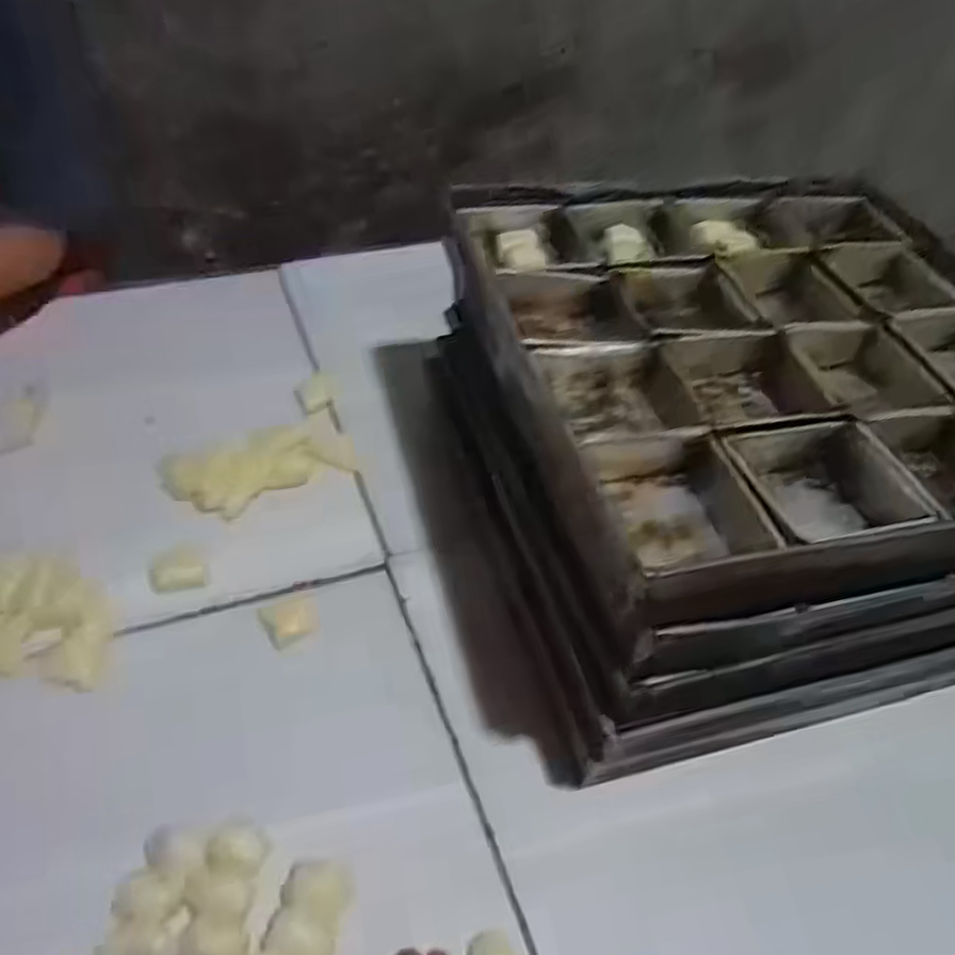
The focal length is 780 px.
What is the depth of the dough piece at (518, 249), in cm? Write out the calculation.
Edges: (497, 250), (545, 250)
Physical size: about 4.4 cm
Apparent size = 545 - 497 = 48 px
Depth = focal length * physical size / apparent size = 780 * 4.4 / 48 = 71.5 cm
